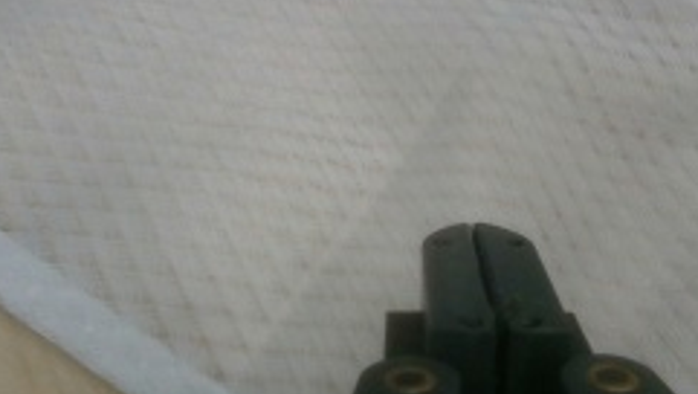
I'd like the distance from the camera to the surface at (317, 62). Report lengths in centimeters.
15.9 cm

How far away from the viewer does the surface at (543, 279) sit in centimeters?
8.1 cm

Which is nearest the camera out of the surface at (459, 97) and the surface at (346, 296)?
the surface at (346, 296)

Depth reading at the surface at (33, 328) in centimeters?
13.3 cm

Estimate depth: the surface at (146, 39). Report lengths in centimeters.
16.0 cm

